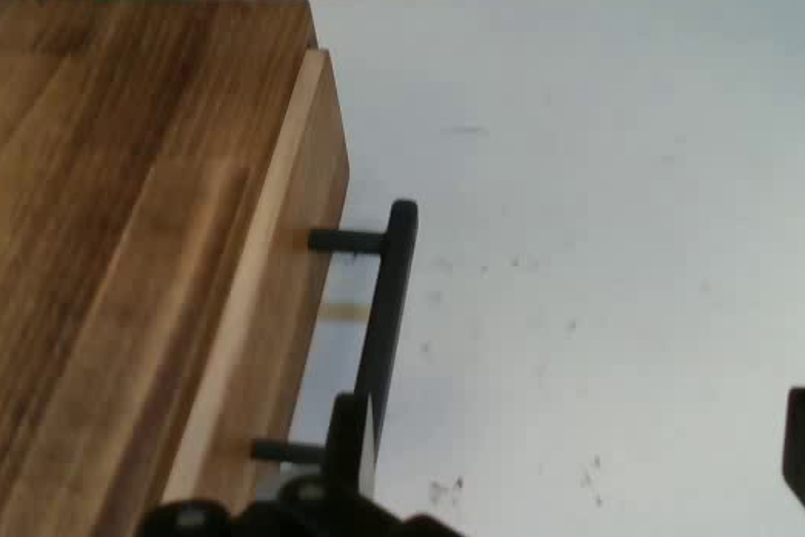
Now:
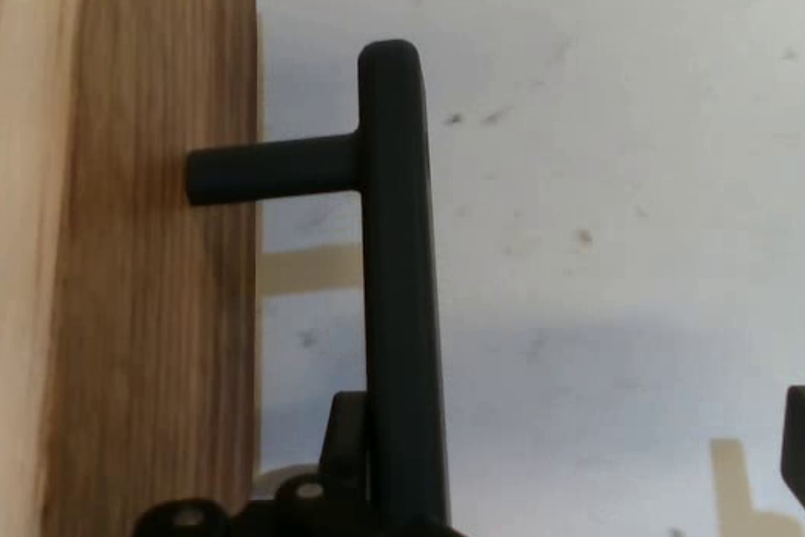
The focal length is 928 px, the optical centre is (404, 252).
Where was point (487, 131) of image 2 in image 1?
[532, 261]
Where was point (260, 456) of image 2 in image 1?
[393, 387]
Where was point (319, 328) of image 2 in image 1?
[431, 335]
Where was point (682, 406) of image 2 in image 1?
[608, 397]
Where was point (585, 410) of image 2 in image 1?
[561, 391]
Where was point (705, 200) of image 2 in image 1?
[636, 310]
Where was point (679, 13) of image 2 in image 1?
[638, 225]
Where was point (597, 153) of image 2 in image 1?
[587, 280]
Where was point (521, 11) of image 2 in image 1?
[559, 211]
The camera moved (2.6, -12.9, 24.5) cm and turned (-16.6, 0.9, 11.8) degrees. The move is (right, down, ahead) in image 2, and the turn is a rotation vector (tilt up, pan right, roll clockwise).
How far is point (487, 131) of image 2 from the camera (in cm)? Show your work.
In image 1: (532, 261)
Lens distortion: small
Corrected for the turn = (532, 261) rotated by (16.6, -0.9, -11.8) degrees = (493, -39)
Shift in y = -39 - 131 = -170 px
Pixels from centre = -39 - 252 = -291 px
Depth = (focal length · move down - pixels from centre · move ahead) / shift = (928 · (-12.9) - (-291) · 24.5) / (-170) = (-11971.2 - (-7129.5)) / (-170) = -4841.7 / (-170) = 28.5 cm
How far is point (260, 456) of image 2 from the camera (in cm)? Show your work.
In image 1: (393, 387)
Lens distortion: small
Corrected for the turn = (393, 387) rotated by (16.6, -0.9, -11.8) degrees = (378, 119)
Shift in y = 119 - 456 = -337 px
Pixels from centre = 119 - 252 = -133 px
Depth = (focal length · move down - pixels from centre · move ahead) / shift = (928 · (-12.9) - (-133) · 24.5) / (-337) = (-11971.2 - (-3258.5)) / (-337) = -8712.7 / (-337) = 25.9 cm
